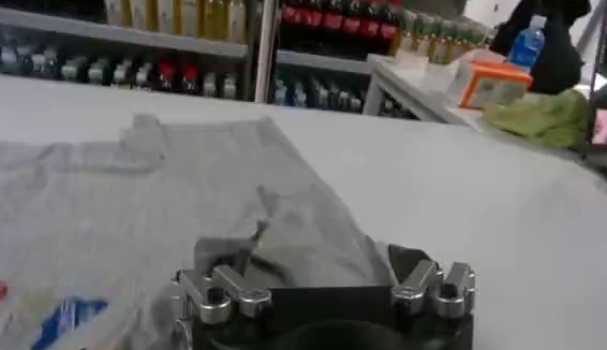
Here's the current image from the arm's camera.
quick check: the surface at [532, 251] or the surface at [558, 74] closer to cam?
The surface at [532, 251]
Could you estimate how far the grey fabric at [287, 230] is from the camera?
About 28.9 cm
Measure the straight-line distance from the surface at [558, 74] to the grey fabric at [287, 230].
About 118.0 cm
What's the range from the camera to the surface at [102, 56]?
About 131.9 cm
